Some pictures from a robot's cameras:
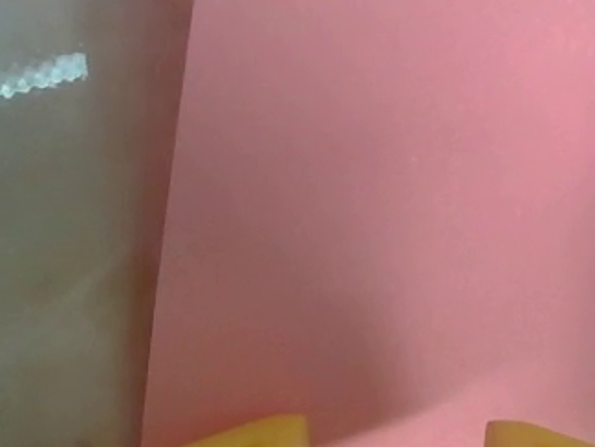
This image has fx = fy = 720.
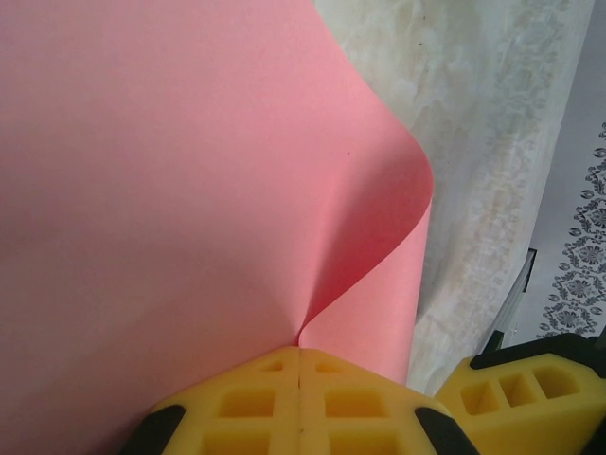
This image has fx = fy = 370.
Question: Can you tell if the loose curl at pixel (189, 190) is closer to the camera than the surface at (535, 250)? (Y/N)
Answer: Y

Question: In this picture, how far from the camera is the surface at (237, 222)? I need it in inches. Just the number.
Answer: 2.7

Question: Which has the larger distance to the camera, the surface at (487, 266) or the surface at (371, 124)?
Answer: surface at (487, 266)

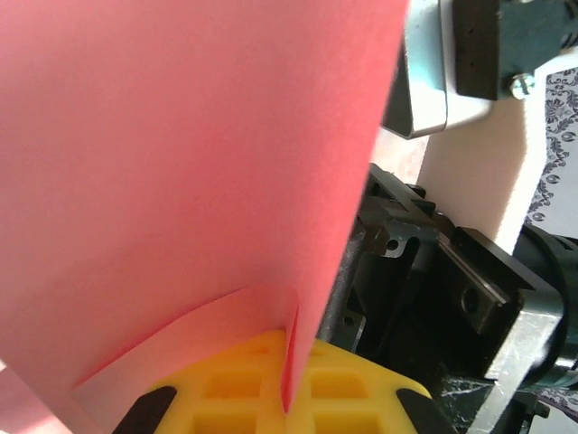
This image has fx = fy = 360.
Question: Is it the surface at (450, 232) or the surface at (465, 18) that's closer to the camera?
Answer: surface at (465, 18)

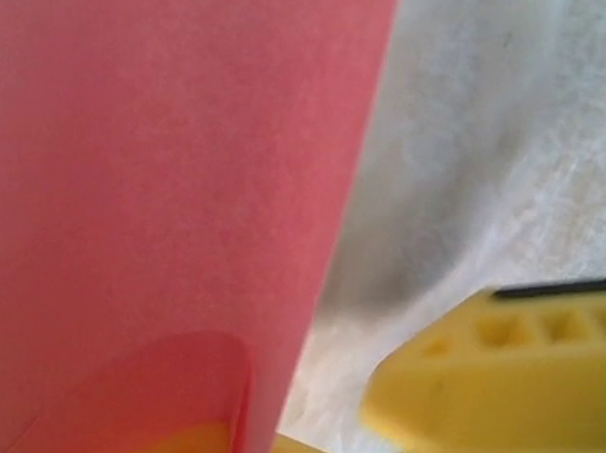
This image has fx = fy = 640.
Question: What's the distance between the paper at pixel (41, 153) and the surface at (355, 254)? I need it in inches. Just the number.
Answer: 3.5

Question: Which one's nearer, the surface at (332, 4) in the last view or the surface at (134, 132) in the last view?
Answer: surface at (134, 132) in the last view

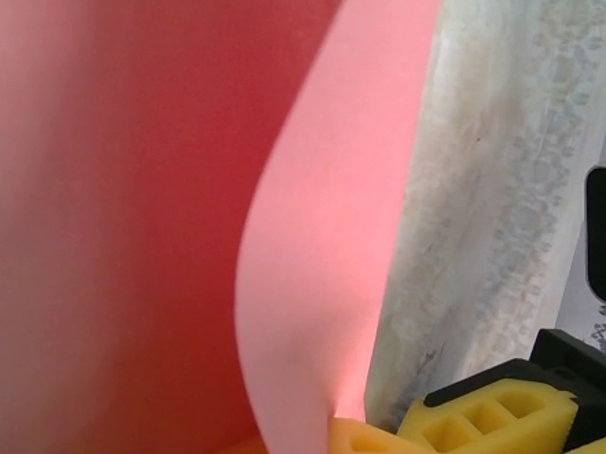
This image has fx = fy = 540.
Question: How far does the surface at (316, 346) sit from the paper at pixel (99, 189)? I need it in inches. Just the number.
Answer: 1.5

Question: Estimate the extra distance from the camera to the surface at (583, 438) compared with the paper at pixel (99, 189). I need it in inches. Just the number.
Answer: 2.6

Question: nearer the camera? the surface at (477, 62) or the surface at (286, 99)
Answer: surface at (286, 99)

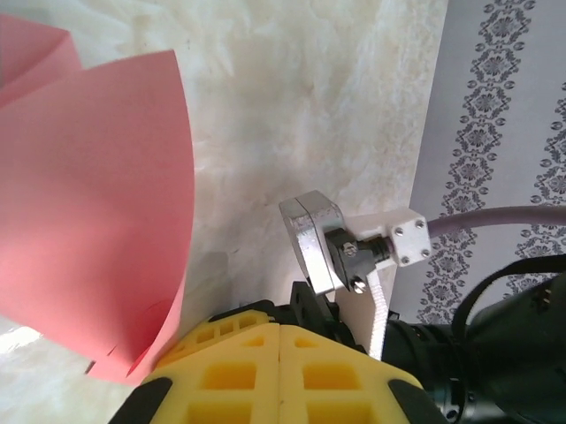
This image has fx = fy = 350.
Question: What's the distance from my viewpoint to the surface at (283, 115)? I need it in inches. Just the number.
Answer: 8.7

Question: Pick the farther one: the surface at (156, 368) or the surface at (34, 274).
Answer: surface at (156, 368)

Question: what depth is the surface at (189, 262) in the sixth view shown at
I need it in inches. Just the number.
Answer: 7.1

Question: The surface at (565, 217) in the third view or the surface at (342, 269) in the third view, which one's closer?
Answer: surface at (342, 269) in the third view

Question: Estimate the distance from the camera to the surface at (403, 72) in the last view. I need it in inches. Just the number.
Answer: 16.1

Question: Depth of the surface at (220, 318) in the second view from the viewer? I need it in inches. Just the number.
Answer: 2.8

